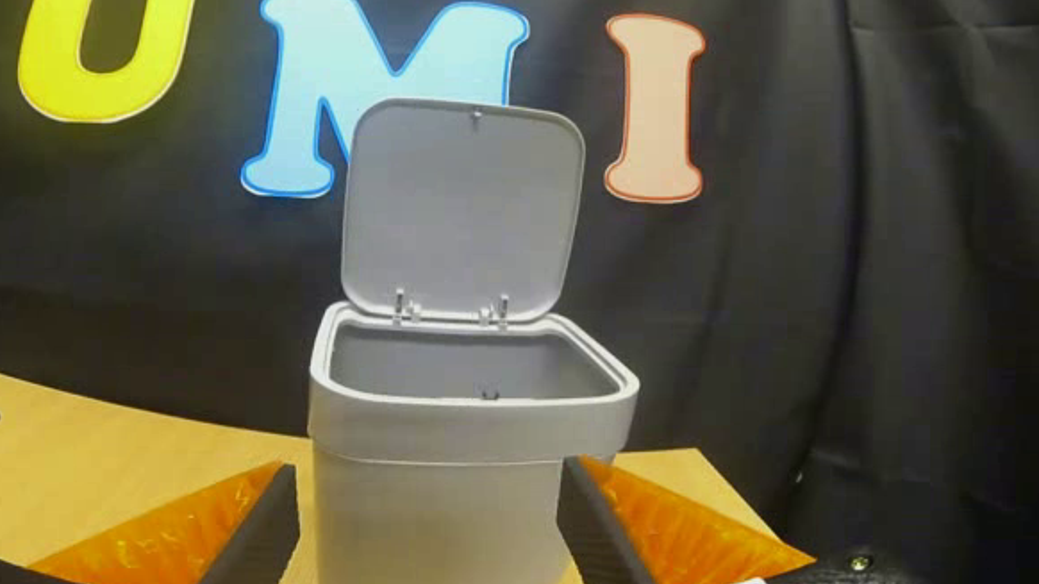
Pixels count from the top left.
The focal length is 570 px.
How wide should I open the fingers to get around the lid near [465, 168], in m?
Around 0.196 m

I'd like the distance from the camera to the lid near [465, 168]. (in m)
Around 0.444 m

